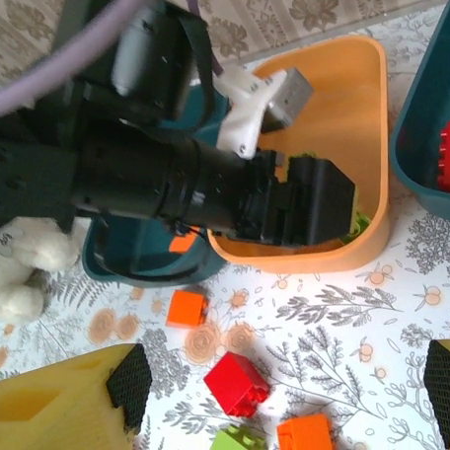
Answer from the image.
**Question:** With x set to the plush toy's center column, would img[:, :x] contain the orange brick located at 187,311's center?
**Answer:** no

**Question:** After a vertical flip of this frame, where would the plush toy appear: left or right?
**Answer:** left

